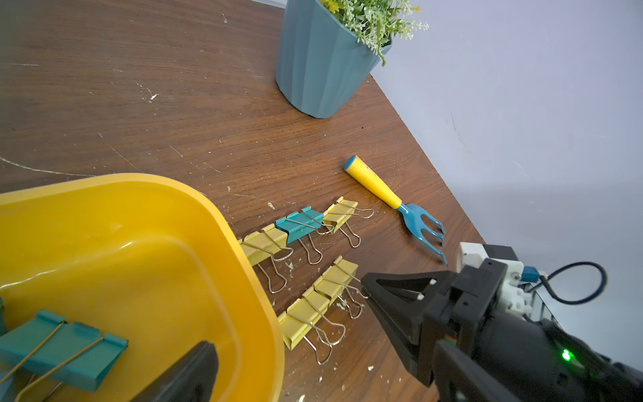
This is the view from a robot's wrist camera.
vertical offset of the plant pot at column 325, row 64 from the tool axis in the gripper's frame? Up: 11.9 centimetres
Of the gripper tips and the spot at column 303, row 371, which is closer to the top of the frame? The gripper tips
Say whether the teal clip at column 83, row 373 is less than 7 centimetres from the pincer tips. No
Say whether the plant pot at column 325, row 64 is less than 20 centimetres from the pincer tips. No
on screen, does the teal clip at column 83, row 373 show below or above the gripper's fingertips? Below
